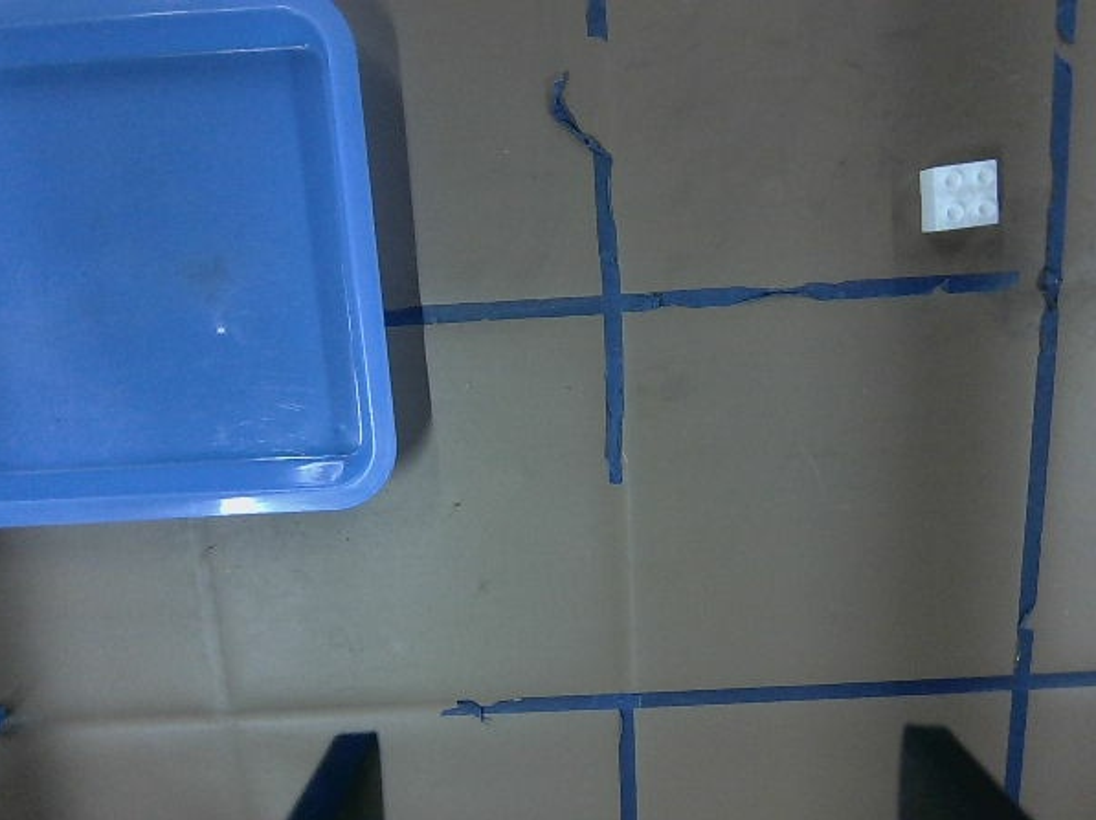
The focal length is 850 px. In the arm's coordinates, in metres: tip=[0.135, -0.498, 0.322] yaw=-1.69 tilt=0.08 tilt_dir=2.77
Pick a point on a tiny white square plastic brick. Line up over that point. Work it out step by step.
Tiny white square plastic brick: pixel (959, 193)
Going straight down, the gripper lands at: (607, 447)
Error right in the picture: about 0.178 m
Error up in the picture: about 0.133 m
Picture right, in the arm's axes = (cos(yaw), sin(yaw)) = (cos(-1.69), sin(-1.69)) = (-0.119, -0.993)
Picture up, in the arm's axes = (-sin(yaw), cos(yaw)) = (0.993, -0.119)
Move = error right * picture right + error up * picture up = 0.178 * (-0.119, -0.993) + 0.133 * (0.993, -0.119) = (0.111, -0.193) m
New position = tip + move = (0.135, -0.498) + (0.111, -0.193) = (0.246, -0.691) m
Distance to move = sqrt(0.111^2 + (-0.193)^2) = 0.223 m
Lined up to begin with (within 0.02 m)? 0.223 >= 0.02, so no
